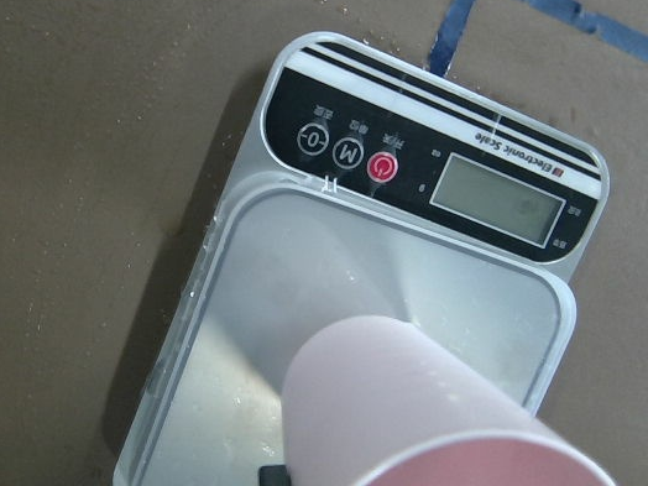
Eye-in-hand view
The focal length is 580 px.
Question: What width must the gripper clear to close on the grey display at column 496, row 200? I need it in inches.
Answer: 0.8

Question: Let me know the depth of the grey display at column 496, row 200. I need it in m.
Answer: 0.227

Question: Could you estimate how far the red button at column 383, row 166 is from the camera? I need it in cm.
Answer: 21.9

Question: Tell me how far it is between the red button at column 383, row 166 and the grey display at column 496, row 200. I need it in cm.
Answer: 4.9

